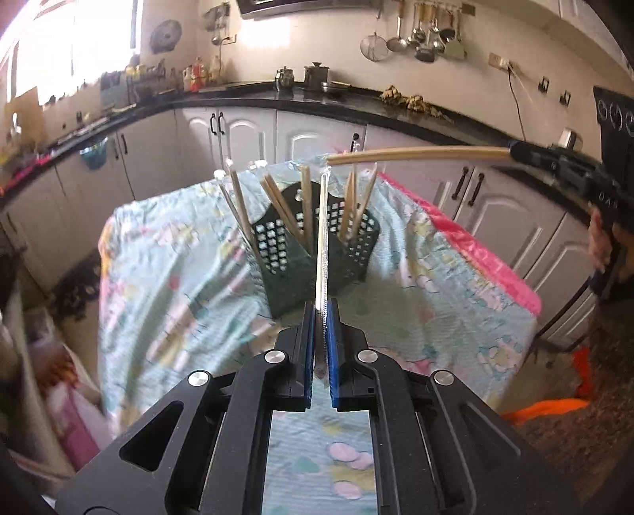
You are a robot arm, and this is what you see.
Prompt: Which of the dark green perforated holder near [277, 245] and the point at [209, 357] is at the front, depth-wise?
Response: the point at [209, 357]

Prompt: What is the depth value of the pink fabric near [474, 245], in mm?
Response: ~504 mm

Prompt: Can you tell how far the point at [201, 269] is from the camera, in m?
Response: ~0.393 m

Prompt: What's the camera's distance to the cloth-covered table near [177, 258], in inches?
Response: ~15.8 in

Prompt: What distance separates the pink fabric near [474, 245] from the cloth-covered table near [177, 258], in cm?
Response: ~64.9 cm

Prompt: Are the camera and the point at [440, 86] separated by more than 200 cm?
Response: no

